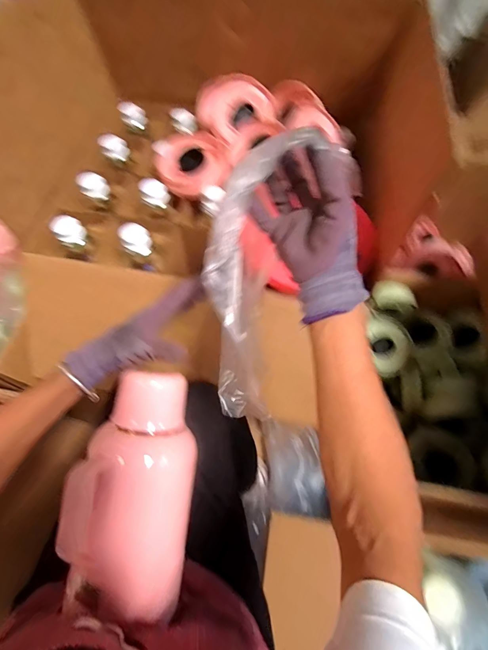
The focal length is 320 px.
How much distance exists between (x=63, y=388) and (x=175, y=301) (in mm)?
156

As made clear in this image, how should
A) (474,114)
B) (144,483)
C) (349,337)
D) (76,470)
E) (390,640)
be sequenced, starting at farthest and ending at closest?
1. (474,114)
2. (144,483)
3. (76,470)
4. (349,337)
5. (390,640)

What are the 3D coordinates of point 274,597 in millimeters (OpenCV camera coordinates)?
(56, 502, 580)

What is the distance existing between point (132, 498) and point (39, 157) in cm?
54.6

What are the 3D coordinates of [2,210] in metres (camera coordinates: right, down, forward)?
(-0.397, -0.188, 0.517)

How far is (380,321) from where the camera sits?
2.505 feet

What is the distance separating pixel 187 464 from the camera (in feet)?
1.27

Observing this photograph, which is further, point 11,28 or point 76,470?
point 11,28

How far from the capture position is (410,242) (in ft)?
3.25

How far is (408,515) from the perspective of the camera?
0.24 meters

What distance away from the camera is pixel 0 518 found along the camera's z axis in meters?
0.50

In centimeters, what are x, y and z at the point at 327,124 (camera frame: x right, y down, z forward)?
(16.4, -39.1, 61.7)

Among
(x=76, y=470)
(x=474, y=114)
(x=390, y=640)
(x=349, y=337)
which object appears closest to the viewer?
(x=390, y=640)

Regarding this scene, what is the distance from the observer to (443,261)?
2.773 ft

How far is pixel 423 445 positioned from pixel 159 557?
596mm

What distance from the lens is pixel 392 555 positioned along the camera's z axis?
0.23 m

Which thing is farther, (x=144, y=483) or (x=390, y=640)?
(x=144, y=483)

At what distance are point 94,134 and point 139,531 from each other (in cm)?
75.1

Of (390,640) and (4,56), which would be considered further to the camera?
(4,56)

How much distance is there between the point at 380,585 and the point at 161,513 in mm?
240

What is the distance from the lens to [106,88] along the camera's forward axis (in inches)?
26.98

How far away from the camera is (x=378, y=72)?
0.62 metres
